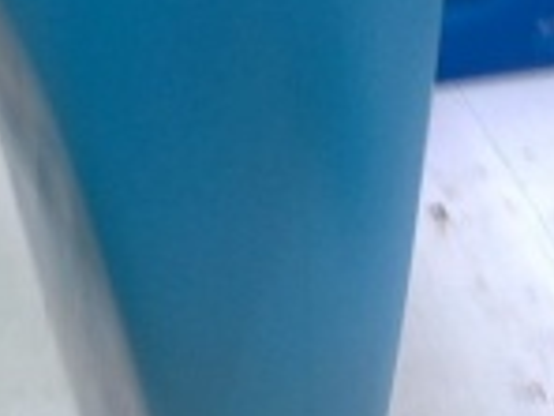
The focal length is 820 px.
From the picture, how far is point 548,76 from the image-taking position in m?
0.422

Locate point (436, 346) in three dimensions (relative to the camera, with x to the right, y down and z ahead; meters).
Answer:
(0.058, 0.052, 0.306)

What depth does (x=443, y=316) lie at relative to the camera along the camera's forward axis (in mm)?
316

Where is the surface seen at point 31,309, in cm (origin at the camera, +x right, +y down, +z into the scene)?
(-9.6, 3.9, 31.0)

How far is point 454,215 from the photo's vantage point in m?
0.354

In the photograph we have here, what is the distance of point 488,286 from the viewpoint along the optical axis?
1.074 feet

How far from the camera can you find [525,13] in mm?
393

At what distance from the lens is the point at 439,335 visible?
31.0 cm

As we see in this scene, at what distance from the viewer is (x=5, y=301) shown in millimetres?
312

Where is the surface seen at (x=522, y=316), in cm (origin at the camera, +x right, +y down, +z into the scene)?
(9.2, 4.2, 31.7)

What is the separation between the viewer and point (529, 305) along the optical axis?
32.1 cm

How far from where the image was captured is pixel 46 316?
12.04 inches
